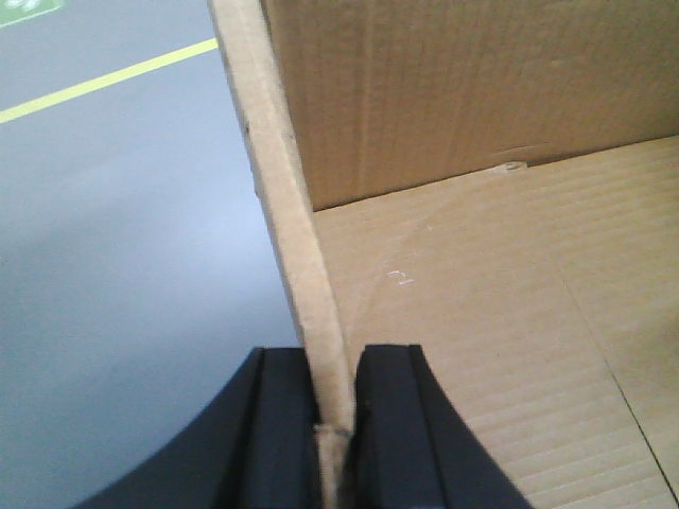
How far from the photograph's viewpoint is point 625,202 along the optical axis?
1.089ft

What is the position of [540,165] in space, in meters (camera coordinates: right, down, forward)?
(0.140, -0.042, 0.345)

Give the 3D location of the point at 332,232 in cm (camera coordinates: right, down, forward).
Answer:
(0.4, 0.1, 31.8)

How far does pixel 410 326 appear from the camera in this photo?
0.293 m

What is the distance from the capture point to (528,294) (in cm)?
30.3

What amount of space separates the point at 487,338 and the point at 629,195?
5.42 inches

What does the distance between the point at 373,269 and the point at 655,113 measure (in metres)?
0.197

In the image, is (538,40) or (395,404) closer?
(395,404)

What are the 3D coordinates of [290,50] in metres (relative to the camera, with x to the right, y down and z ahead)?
(-0.014, -0.069, 0.201)

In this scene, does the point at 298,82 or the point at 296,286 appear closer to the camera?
the point at 296,286

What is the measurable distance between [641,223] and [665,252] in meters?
0.022

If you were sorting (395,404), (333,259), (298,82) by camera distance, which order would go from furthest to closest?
1. (333,259)
2. (298,82)
3. (395,404)

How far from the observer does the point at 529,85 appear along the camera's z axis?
27.9 centimetres

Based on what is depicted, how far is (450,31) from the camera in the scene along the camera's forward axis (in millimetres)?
235

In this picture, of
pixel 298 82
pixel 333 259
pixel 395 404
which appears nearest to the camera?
pixel 395 404

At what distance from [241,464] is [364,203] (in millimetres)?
260

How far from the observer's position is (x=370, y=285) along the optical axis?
30.4 cm

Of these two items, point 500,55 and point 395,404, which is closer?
point 395,404

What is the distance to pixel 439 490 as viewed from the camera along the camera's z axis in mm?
67

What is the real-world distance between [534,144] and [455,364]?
0.471 ft

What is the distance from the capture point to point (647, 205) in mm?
329

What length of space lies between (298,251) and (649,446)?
10.11 inches

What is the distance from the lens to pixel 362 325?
0.292 meters
